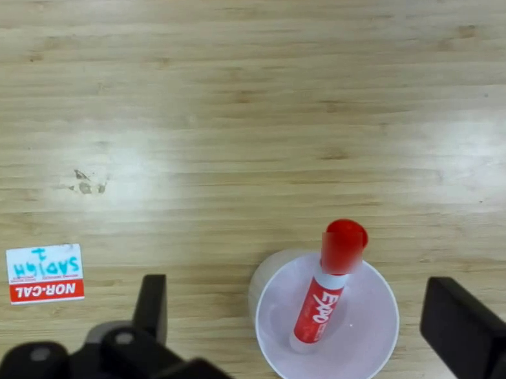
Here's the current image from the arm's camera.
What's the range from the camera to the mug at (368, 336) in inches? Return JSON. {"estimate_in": 10.2}
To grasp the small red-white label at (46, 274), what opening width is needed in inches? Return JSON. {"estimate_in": 2.0}
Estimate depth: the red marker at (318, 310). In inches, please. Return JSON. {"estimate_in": 9.7}
